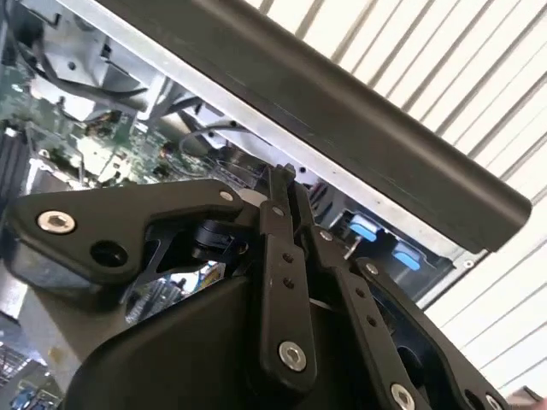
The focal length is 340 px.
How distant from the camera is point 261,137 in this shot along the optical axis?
0.172m

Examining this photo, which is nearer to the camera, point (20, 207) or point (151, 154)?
point (20, 207)

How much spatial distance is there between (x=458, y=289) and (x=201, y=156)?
12.46 inches

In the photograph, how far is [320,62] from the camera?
0.508 feet

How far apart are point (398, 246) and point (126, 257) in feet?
0.521

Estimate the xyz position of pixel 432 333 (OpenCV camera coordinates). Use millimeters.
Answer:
(45, 37, 96)

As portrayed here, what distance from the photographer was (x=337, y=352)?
3.17 inches

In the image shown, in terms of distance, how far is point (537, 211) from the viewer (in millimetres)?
329

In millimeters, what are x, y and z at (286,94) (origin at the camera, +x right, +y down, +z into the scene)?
(7, -51, 158)

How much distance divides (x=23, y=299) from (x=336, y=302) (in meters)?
0.073

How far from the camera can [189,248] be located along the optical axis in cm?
10.4

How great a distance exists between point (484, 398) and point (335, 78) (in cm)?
13.1

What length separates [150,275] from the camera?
0.092 m

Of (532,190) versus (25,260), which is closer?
(25,260)

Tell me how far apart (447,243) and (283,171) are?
9.4cm

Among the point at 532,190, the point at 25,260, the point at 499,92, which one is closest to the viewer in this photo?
the point at 25,260

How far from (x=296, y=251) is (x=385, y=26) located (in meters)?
0.248

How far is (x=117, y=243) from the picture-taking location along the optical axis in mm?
72

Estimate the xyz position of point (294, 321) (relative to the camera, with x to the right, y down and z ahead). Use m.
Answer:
(0.005, 0.026, 0.074)

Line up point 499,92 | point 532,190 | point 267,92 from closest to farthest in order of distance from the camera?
point 267,92 < point 499,92 < point 532,190

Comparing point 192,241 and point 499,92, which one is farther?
point 499,92

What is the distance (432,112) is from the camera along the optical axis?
0.986 ft

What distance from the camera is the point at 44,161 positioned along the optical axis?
1.167 ft
